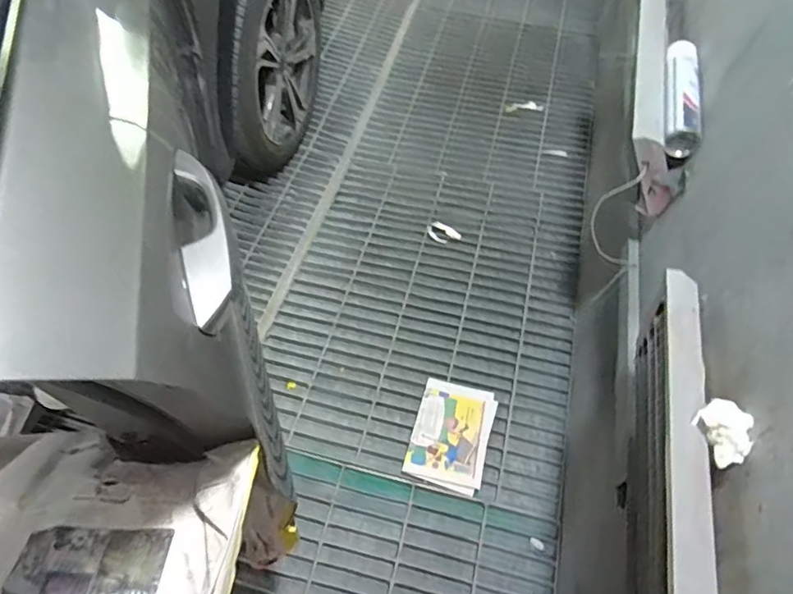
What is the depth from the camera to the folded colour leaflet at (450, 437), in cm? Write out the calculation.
Edges: (463, 386), (438, 486)
Actual size across the line of sight ≈ 27.4 cm
Apparent size = √((463 − 438)² + (486 − 386)²) = 103 px
Focal length ≈ 540 px
Distance = focal length × actual size / apparent size = 540 × 27.4 / 103 = 143.7 cm
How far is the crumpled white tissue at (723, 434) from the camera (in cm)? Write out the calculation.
Edges: (710, 401), (744, 461)
Actual size across the line of sight ≈ 8.4 cm
Apparent size = √((744 − 710)² + (461 − 401)²) = 69 px
Distance = focal length × actual size / apparent size = 540 × 8.4 / 69 = 65.7 cm
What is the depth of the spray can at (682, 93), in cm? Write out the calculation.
Edges: (685, 40), (682, 160)
Actual size across the line of sight ≈ 24.2 cm
Apparent size = √((685 − 682)² + (160 − 40)²) = 120 px
Distance = focal length × actual size / apparent size = 540 × 24.2 / 120 = 108.9 cm
